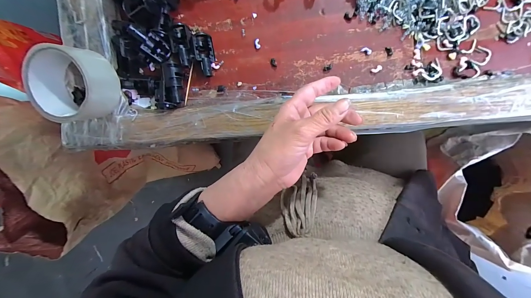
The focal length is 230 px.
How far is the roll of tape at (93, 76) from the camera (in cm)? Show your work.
Opposite edges: (23, 82), (119, 82)
Real size: about 12.3 cm
Size in pixels = 119 - 23 = 96 px
Distance = focal length * real size / size in pixels = 230 * 12.3 / 96 = 29.5 cm
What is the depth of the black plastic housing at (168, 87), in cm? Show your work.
Opposite edges: (170, 60), (170, 109)
Real size: about 6.5 cm
Size in pixels = 109 - 60 = 49 px
Distance = focal length * real size / size in pixels = 230 * 6.5 / 49 = 30.5 cm
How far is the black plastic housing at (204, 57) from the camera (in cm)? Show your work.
Opposite edges: (200, 32), (208, 77)
Real size: about 5.9 cm
Size in pixels = sqrt((208 - 200)^2 + (77 - 32)^2) = 46 px
Distance = focal length * real size / size in pixels = 230 * 5.9 / 46 = 29.5 cm
